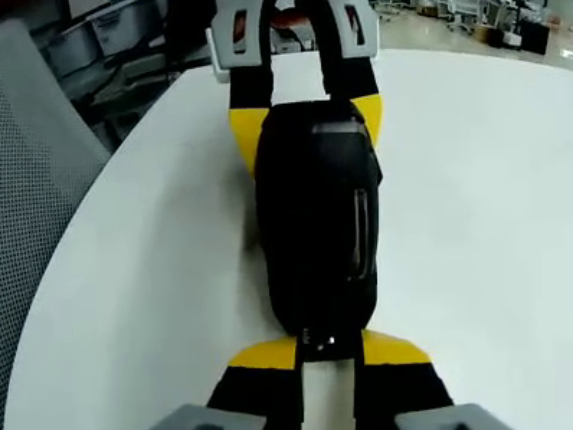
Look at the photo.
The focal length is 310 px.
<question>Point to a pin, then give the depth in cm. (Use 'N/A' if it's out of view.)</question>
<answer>N/A</answer>
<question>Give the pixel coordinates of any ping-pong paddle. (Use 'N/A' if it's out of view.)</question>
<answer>N/A</answer>
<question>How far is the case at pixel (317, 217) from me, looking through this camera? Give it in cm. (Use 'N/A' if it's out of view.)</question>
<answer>10.2 centimeters from the camera.</answer>
